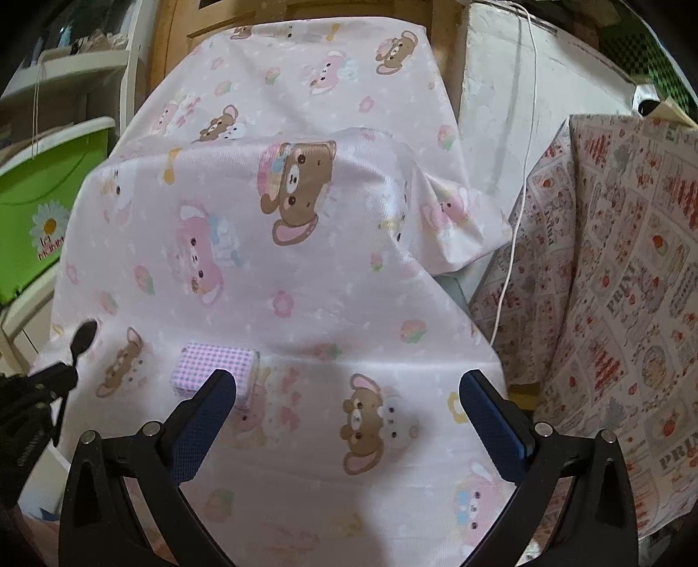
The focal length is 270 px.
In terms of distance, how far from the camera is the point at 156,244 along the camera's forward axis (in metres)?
0.191

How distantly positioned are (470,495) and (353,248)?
21.7cm

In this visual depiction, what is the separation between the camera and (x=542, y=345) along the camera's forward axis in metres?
0.276

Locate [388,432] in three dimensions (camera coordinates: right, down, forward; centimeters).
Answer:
(3.3, 11.7, 20.2)

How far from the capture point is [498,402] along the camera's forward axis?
7.8 centimetres

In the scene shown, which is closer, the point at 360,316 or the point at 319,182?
the point at 319,182

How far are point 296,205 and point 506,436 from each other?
0.179 m

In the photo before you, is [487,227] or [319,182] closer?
[319,182]

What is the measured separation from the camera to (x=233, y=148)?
0.158 metres

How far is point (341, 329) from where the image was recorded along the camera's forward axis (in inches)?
9.15

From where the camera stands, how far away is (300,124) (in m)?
0.307

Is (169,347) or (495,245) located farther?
(495,245)

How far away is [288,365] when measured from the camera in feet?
0.817

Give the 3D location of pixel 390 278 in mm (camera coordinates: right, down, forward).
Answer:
(30, -11, 194)

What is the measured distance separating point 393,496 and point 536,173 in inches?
16.40

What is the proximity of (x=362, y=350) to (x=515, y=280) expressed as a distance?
0.894 feet

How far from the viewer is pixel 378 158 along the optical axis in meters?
0.170
